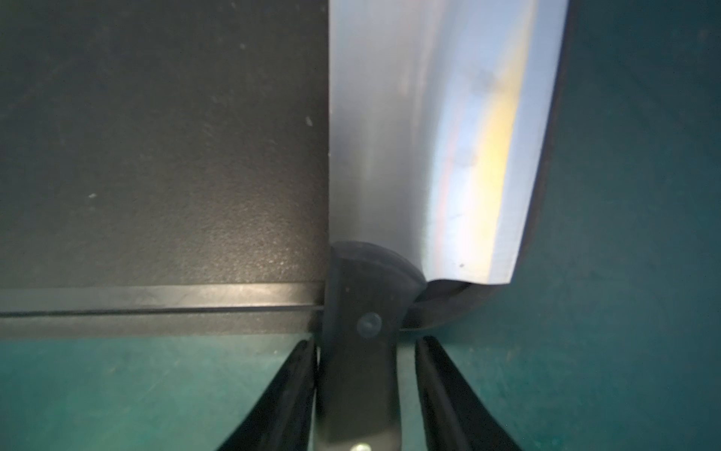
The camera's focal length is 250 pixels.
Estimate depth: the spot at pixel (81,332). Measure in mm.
96 millimetres

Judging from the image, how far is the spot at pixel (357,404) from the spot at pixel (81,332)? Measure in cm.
10.7 centimetres

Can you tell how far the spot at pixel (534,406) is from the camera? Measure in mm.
113 millimetres

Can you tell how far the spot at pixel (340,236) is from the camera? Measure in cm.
8.7 centimetres

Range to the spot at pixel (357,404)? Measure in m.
0.080 metres

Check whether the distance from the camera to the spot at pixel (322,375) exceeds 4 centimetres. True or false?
True

